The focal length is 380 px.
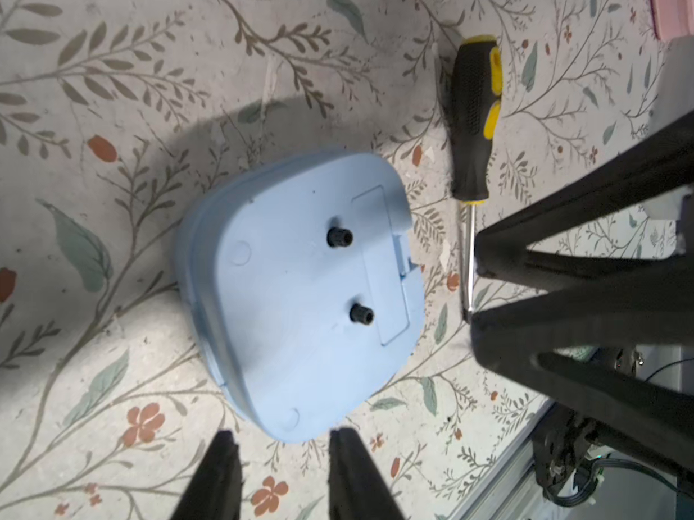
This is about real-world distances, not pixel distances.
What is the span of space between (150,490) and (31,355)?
6.7 centimetres

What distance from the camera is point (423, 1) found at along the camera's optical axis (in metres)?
0.20

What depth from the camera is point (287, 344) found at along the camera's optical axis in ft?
0.40

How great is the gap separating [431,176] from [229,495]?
0.18 m

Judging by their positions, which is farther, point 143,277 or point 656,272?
point 143,277

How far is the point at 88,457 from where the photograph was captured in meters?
0.12

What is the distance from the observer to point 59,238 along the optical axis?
105 mm

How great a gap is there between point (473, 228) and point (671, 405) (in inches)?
6.03

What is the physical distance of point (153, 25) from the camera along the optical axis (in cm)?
11.4

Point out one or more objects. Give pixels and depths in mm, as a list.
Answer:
- rectangular cover (382, 265): 147 mm
- black-and-yellow screwdriver (475, 113): 210 mm

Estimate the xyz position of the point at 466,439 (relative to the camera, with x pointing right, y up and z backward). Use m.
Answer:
(0.077, -0.113, -0.282)

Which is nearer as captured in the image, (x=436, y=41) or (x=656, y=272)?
(x=656, y=272)

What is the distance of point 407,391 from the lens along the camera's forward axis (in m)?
0.23

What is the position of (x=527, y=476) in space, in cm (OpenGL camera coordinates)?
(14.2, -16.4, -35.1)

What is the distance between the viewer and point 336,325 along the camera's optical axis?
0.14m

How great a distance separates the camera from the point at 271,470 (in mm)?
174

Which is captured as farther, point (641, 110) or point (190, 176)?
point (641, 110)

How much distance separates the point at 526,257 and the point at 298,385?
86 millimetres
